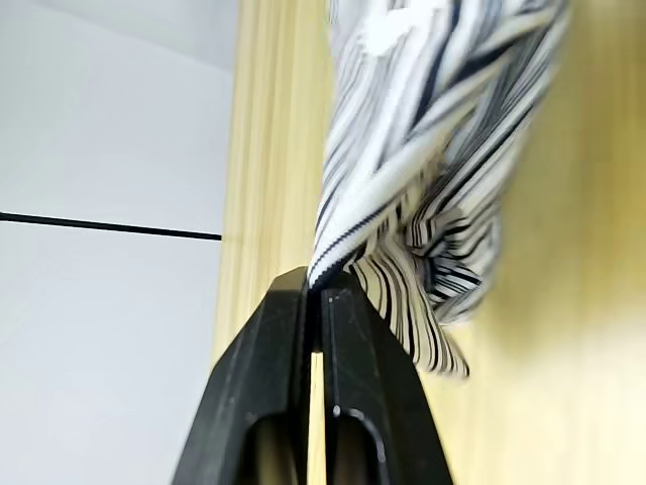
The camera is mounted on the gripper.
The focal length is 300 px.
Operator: Say which is nearer to the lens: the spot at pixel (324, 296) or the spot at pixel (384, 63).
A) the spot at pixel (324, 296)
B) the spot at pixel (384, 63)
Robot: A
Operator: When you look at this photo, can you tell me which of the two, the spot at pixel (302, 292) or the spot at pixel (349, 100), is positioned farther away from the camera that took it?
A) the spot at pixel (349, 100)
B) the spot at pixel (302, 292)
Robot: A
Operator: Depth to the spot at pixel (366, 88), please.
A) 11.4 centimeters
B) 18.9 centimeters
C) 31.4 centimeters
Robot: A
